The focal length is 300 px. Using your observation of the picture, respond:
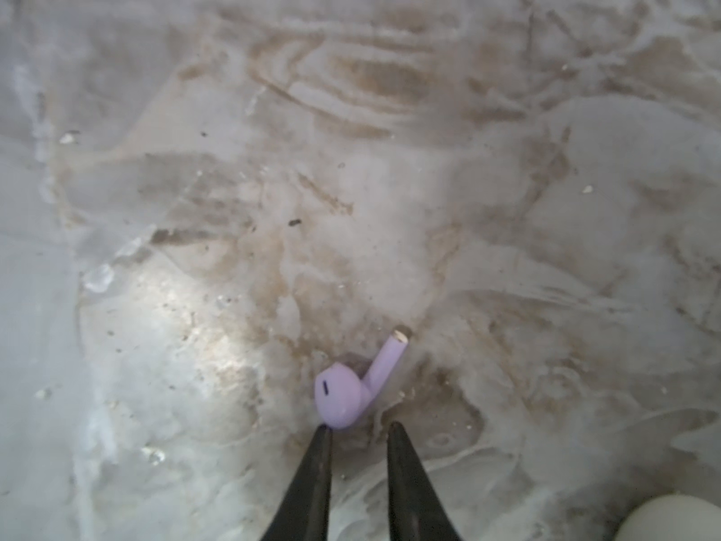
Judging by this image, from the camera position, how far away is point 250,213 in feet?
0.290

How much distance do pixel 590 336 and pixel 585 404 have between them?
23 millimetres

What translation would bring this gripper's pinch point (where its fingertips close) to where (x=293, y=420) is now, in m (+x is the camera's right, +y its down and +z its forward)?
(-0.020, -0.005, 0.002)

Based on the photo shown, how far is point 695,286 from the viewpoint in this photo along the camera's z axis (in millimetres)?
108

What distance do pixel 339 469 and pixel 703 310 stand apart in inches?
5.50

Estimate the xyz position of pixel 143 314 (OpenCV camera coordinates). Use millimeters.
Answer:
(-63, 12, 88)

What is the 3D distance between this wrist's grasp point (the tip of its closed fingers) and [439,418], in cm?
2.9

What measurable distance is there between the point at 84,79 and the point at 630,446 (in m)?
0.207

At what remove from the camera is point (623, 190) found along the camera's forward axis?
10.1 cm

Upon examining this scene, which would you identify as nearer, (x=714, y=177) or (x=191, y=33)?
(x=191, y=33)

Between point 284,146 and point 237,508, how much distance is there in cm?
10.7

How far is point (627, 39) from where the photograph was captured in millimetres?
96

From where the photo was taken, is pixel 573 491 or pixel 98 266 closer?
pixel 98 266

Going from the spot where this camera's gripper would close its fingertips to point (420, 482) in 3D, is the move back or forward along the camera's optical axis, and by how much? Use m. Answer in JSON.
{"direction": "back", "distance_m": 0.025}

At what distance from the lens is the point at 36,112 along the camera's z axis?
0.262 ft

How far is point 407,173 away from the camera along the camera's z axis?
0.092 metres

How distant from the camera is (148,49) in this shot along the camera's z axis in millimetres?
81

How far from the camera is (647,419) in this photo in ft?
0.366

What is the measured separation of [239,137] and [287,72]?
0.022 metres

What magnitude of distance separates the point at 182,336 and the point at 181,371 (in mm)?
10

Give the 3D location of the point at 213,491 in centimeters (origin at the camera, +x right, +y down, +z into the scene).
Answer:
(-4.7, 6.5, 9.6)

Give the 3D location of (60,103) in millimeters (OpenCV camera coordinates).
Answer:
(-80, -42, 80)

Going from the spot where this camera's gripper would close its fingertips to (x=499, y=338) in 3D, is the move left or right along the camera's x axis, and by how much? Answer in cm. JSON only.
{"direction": "right", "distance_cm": 4.7}

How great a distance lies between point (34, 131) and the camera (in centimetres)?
8.0
